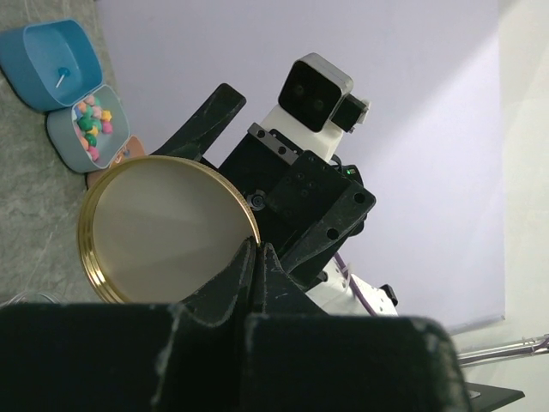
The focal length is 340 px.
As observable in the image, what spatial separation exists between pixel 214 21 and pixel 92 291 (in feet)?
1.990

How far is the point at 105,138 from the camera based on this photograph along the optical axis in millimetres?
602

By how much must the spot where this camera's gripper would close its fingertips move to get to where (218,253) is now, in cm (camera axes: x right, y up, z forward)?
(-1.9, -0.3, 0.1)

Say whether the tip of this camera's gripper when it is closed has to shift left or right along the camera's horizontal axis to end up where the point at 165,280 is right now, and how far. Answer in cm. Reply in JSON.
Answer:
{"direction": "left", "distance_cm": 4.5}

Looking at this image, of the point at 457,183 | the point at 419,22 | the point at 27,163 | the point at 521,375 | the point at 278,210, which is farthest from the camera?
the point at 521,375

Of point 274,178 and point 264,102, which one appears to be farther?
point 264,102

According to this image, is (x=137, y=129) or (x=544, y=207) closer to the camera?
(x=137, y=129)

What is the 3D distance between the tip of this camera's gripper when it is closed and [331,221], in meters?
0.070

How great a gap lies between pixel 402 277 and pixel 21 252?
0.818 meters

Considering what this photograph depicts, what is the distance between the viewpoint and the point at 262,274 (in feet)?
0.336

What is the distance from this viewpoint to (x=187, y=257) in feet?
0.503

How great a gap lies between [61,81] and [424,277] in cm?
90.4

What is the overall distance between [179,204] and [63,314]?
0.117m

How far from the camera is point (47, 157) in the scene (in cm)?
45.6

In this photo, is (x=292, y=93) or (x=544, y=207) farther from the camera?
(x=544, y=207)

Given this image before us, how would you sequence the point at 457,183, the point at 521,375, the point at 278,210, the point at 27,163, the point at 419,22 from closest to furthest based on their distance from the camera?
the point at 278,210 → the point at 27,163 → the point at 419,22 → the point at 457,183 → the point at 521,375

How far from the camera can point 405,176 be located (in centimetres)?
82.9

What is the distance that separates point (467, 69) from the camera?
780 millimetres

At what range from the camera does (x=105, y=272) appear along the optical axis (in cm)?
15.9

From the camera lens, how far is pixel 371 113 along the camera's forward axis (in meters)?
0.794

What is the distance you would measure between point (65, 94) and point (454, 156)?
2.722 feet

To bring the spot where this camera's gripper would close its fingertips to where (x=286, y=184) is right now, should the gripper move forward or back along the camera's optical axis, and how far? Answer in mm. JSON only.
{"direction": "forward", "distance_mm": 84}

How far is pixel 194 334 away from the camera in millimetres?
39

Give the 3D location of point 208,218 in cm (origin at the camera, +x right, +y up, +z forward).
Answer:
(-2.8, -0.4, 14.8)

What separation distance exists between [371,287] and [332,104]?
304mm

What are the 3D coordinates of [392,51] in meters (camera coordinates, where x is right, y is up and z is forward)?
(0.273, 0.360, 0.763)

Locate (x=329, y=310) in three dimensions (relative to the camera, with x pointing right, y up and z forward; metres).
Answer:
(0.069, -0.125, 0.410)
